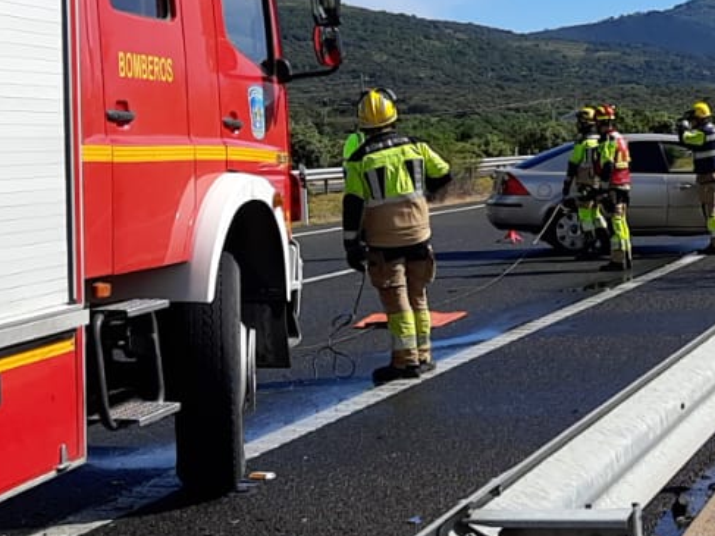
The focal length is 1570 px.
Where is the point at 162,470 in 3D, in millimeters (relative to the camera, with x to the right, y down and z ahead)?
(-870, 917, 7463)

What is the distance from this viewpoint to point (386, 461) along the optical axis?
288 inches

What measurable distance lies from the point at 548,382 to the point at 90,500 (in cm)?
336

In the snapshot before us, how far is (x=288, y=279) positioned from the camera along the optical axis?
7256mm

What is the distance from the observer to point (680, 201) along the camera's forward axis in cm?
1903

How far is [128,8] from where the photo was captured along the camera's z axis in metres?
6.09

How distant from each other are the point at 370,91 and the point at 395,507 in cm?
365

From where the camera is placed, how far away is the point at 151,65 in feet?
20.2

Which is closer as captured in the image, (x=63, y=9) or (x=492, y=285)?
(x=63, y=9)

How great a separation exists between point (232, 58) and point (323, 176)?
2390 centimetres

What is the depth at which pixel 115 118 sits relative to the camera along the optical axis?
19.0 ft

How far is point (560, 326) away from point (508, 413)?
12.3ft

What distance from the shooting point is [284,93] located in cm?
766

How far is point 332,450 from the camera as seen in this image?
25.2ft

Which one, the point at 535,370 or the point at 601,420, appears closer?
the point at 601,420

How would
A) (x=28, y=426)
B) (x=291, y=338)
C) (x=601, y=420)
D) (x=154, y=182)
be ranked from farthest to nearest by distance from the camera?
(x=291, y=338), (x=154, y=182), (x=28, y=426), (x=601, y=420)

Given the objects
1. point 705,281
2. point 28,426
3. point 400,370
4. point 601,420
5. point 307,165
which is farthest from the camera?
point 307,165

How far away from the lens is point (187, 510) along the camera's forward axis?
657cm

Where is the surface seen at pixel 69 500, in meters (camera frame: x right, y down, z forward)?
(-1.18, 0.96, 6.93)

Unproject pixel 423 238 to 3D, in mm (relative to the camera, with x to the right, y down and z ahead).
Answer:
(413, -182, 9733)

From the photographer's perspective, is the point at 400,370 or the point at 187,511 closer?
the point at 187,511

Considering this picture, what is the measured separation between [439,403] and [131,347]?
313cm

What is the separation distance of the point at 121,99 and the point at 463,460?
2.43m
